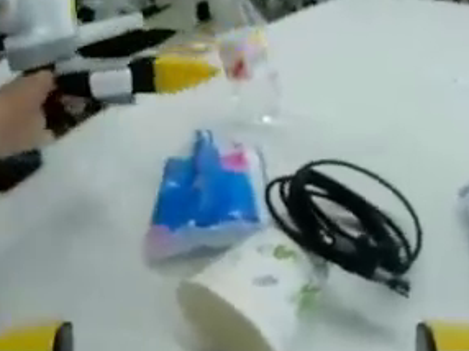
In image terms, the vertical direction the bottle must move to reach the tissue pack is down.
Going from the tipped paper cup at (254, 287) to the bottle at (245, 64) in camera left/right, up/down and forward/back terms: 0.3 cm left, 17.4 cm up and 19.8 cm forward.
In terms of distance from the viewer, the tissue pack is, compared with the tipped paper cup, farther.
